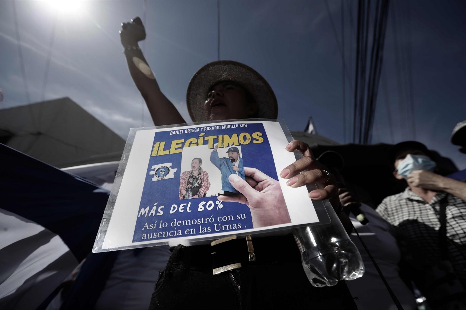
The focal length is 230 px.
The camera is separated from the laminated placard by 34.7 cm.
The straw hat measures 27.6 cm across.
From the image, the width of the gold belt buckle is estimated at 5.5 cm.
